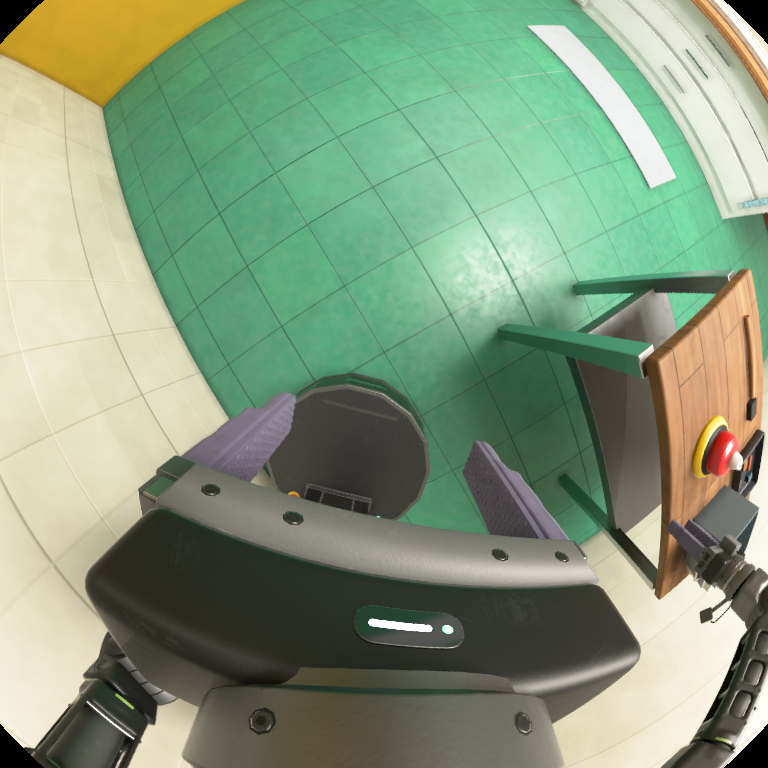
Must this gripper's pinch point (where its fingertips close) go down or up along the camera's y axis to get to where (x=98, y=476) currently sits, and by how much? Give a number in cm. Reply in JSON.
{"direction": "down", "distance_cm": 21.1}

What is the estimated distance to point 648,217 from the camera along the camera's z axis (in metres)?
1.019

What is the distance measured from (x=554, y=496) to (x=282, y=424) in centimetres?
161.4

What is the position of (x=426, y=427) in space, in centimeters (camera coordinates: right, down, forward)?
(17.6, 18.1, 126.7)

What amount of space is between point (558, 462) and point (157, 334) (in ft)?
6.236

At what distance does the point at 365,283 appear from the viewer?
114.0cm

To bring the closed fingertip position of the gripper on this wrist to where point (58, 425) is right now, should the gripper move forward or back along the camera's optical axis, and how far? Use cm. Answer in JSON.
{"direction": "forward", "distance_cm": 28.8}

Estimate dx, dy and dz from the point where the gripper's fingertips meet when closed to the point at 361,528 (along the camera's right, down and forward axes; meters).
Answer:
(-0.004, 0.001, -0.118)

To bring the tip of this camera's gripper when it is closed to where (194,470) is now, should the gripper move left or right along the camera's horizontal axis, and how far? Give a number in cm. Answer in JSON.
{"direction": "left", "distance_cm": 4.7}

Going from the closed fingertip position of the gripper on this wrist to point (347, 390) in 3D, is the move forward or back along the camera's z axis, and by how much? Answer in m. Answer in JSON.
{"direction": "forward", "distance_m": 0.793}

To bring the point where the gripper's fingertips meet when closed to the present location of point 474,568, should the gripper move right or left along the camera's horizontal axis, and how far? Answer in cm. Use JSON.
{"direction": "right", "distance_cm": 2.1}

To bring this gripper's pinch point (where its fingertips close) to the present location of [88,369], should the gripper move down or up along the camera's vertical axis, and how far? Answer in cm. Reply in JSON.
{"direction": "up", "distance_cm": 7.6}

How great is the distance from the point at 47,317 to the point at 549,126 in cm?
209.7

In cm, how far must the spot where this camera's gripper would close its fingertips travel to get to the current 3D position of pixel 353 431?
83.9

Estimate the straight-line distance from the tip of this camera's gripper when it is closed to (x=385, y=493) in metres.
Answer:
0.948

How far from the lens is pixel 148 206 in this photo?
3.400 feet

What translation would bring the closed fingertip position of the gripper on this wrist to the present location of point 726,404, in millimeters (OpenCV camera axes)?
(786, 15, 208)

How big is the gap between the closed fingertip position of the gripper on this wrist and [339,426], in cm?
84.0

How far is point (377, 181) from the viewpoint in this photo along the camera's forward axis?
3.428ft

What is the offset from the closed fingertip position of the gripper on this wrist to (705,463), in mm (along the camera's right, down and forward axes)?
(693, 139, 206)
